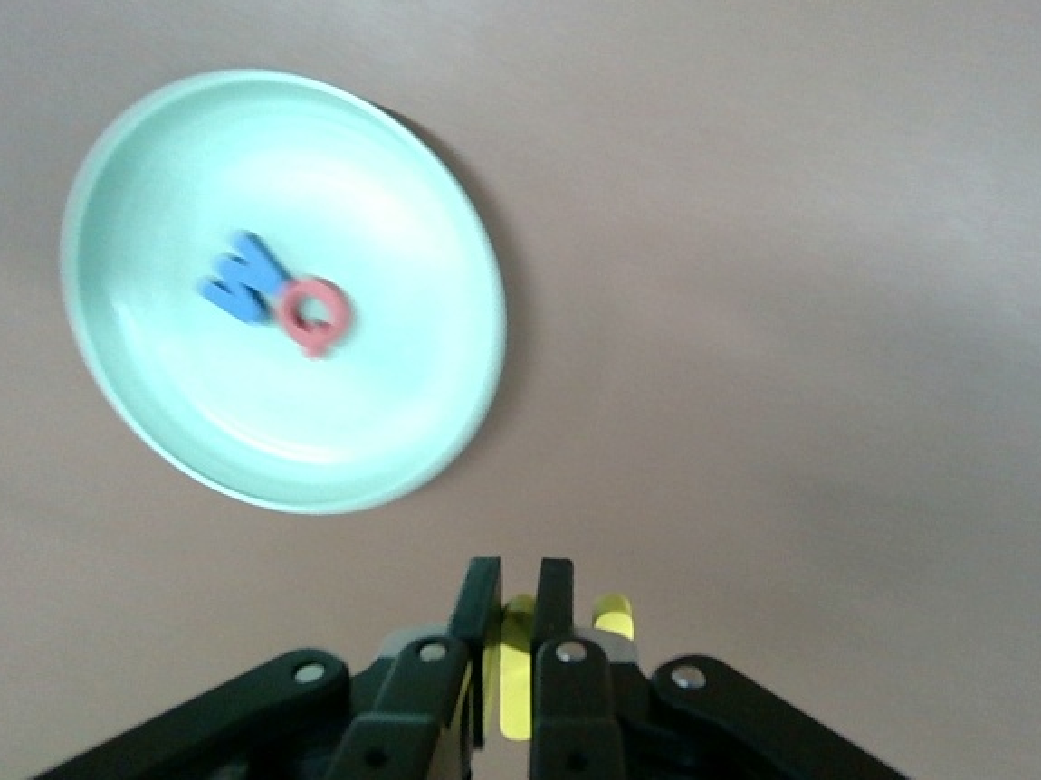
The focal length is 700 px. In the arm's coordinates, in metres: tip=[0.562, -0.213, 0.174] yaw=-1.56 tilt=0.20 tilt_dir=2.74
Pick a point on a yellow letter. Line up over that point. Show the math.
Yellow letter: pixel (515, 666)
Going straight down, the gripper lands at: (571, 384)
Error right in the picture ≈ 0.002 m
Error up in the picture ≈ 0.002 m
Picture right, in the arm's axes = (cos(yaw), sin(yaw)) = (cos(-1.56), sin(-1.56)) = (0.011, -1.000)
Picture up, in the arm's axes = (-sin(yaw), cos(yaw)) = (1.000, 0.011)
Move = error right × picture right + error up × picture up = 0.002 × (0.011, -1.000) + 0.002 × (1.000, 0.011) = (0.002, -0.002) m
Goal = tip + move = (0.562, -0.213) + (0.002, -0.002) = (0.564, -0.215) m
Distance to move = √(0.002² + (-0.002)²) = 0.003 m
Lined up already (within 0.02 m)? 0.003 < 0.02, so yes
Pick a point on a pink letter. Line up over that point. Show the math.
Pink letter: pixel (314, 313)
Going straight down, the gripper lands at: (571, 384)
Error right in the picture ≈ -0.121 m
Error up in the picture ≈ 0.036 m
Picture right, in the arm's axes = (cos(yaw), sin(yaw)) = (cos(-1.56), sin(-1.56)) = (0.011, -1.000)
Picture up, in the arm's axes = (-sin(yaw), cos(yaw)) = (1.000, 0.011)
Move = error right × picture right + error up × picture up = -0.121 × (0.011, -1.000) + 0.036 × (1.000, 0.011) = (0.035, 0.121) m
Goal = tip + move = (0.562, -0.213) + (0.035, 0.121) = (0.597, -0.092) m
Distance to move = √(0.035² + 0.121²) = 0.126 m
Lined up already (within 0.02 m)? 0.126 ≥ 0.02, so no
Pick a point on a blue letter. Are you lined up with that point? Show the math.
Blue letter: pixel (238, 275)
Going straight down, the gripper lands at: (571, 384)
Error right in the picture ≈ -0.152 m
Error up in the picture ≈ 0.056 m
Picture right, in the arm's axes = (cos(yaw), sin(yaw)) = (cos(-1.56), sin(-1.56)) = (0.011, -1.000)
Picture up, in the arm's axes = (-sin(yaw), cos(yaw)) = (1.000, 0.011)
Move = error right × picture right + error up × picture up = -0.152 × (0.011, -1.000) + 0.056 × (1.000, 0.011) = (0.054, 0.153) m
Goal = tip + move = (0.562, -0.213) + (0.054, 0.153) = (0.616, -0.060) m
Distance to move = √(0.054² + 0.153²) = 0.162 m
Lined up (within 0.02 m)? 0.162 ≥ 0.02, so no
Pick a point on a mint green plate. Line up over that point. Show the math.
Mint green plate: pixel (314, 158)
Going straight down, the gripper lands at: (571, 384)
Error right in the picture ≈ -0.112 m
Error up in the picture ≈ 0.107 m
Picture right, in the arm's axes = (cos(yaw), sin(yaw)) = (cos(-1.56), sin(-1.56)) = (0.011, -1.000)
Picture up, in the arm's axes = (-sin(yaw), cos(yaw)) = (1.000, 0.011)
Move = error right × picture right + error up × picture up = -0.112 × (0.011, -1.000) + 0.107 × (1.000, 0.011) = (0.106, 0.113) m
Goal = tip + move = (0.562, -0.213) + (0.106, 0.113) = (0.668, -0.100) m
Distance to move = √(0.106² + 0.113²) = 0.155 m
Lined up already (within 0.02 m)? 0.155 ≥ 0.02, so no
